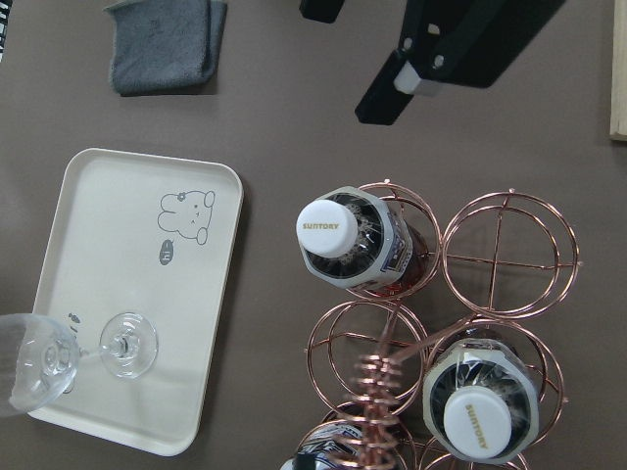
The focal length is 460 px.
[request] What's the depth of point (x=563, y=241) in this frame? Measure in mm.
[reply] 418 millimeters
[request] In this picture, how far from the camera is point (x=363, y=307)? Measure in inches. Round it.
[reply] 18 inches
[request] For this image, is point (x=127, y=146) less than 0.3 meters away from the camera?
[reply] no
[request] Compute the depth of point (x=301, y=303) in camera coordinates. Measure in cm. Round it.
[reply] 46 centimeters
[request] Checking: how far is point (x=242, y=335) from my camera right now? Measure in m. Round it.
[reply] 0.47 meters
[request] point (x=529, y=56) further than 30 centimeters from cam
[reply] yes
